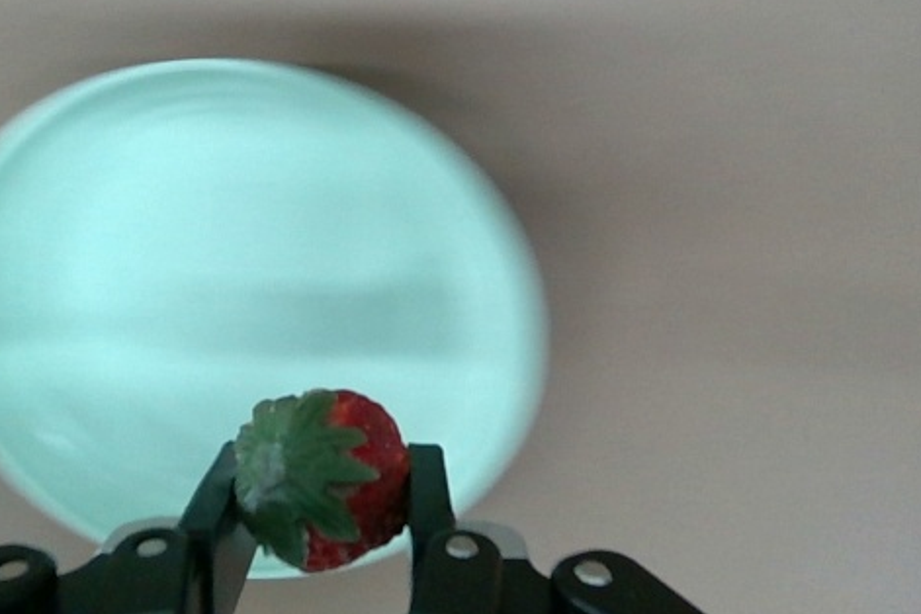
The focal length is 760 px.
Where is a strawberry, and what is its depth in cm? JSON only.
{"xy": [319, 454], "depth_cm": 13.3}
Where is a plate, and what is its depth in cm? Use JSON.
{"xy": [194, 239], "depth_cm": 26.0}
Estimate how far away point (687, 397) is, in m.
0.28
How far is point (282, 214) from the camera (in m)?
0.26
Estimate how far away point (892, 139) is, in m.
0.24
